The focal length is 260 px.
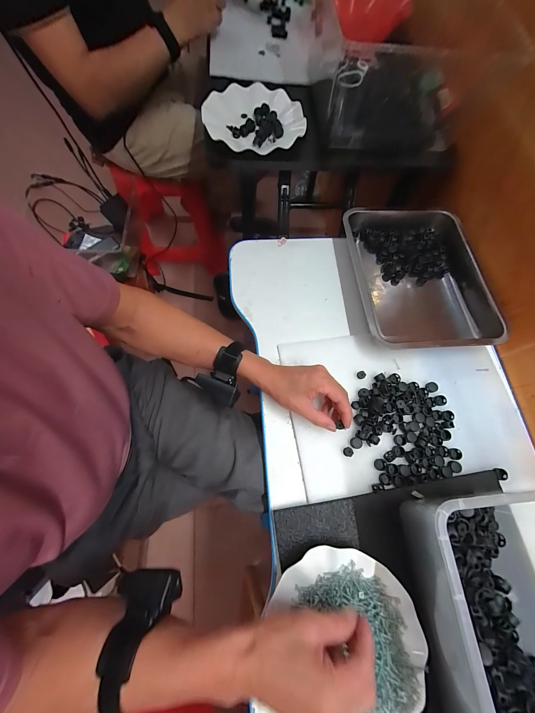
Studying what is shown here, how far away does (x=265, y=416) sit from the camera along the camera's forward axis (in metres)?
0.422

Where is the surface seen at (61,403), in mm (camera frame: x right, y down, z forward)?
(-221, 50, 279)

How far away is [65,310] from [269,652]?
15.21 inches

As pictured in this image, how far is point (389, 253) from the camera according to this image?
0.526 m

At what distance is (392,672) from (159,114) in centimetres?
116.1

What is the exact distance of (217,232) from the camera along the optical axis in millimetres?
1226

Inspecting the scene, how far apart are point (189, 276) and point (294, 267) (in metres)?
0.872

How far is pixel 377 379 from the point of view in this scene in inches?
17.10

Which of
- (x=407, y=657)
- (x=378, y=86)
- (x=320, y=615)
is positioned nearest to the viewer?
(x=320, y=615)

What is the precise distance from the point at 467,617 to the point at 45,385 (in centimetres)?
43.5

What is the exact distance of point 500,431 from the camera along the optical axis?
42.3 centimetres

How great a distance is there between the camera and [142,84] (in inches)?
24.73

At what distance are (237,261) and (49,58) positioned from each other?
0.559m

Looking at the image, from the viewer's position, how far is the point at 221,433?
1.422 feet

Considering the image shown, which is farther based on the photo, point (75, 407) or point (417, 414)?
point (417, 414)

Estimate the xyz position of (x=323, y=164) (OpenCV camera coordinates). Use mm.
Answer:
(102, -351, 474)

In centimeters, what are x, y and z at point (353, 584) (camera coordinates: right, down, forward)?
(10.7, 28.4, 32.3)

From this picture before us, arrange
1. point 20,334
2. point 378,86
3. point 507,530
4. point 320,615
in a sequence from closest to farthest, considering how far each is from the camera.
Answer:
1. point 20,334
2. point 320,615
3. point 507,530
4. point 378,86

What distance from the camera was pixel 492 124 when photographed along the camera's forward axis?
45.0 centimetres

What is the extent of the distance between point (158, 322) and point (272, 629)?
375mm

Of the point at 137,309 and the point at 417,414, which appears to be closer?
the point at 137,309

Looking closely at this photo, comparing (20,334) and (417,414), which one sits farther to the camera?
(417,414)

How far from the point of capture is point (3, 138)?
722mm
